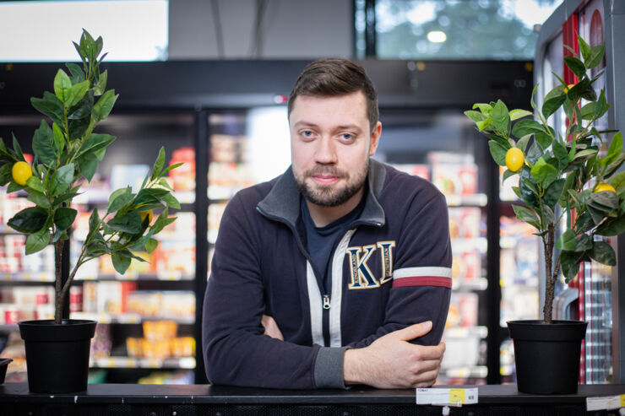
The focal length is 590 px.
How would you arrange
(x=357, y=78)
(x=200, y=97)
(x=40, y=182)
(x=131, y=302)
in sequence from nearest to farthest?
(x=40, y=182), (x=357, y=78), (x=200, y=97), (x=131, y=302)

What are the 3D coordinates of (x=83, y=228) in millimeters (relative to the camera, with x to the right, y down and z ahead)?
(-1470, 130, 3766)

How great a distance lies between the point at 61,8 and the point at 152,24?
0.66 m

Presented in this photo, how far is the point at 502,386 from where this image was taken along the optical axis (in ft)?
4.58

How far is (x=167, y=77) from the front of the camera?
325cm

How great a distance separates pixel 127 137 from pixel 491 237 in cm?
236

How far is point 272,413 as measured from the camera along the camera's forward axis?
124 cm

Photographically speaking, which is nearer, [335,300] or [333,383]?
[333,383]

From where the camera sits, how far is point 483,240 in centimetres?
353

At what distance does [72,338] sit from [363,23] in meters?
3.56

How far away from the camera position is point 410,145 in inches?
150

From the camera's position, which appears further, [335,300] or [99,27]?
[99,27]

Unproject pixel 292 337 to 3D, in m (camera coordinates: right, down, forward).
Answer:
(-0.06, 0.37, 1.67)

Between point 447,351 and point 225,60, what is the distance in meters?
2.23

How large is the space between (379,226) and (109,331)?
282cm

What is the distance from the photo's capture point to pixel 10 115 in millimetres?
3293

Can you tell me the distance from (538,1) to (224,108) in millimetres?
2587

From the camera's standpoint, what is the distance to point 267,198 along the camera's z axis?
67.3 inches

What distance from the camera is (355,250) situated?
1637mm

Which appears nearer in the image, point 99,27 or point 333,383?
point 333,383

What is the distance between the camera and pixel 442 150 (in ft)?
12.5

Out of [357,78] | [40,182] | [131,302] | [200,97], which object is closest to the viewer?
[40,182]

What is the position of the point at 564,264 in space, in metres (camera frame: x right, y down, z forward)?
(0.56, 0.13, 1.31)
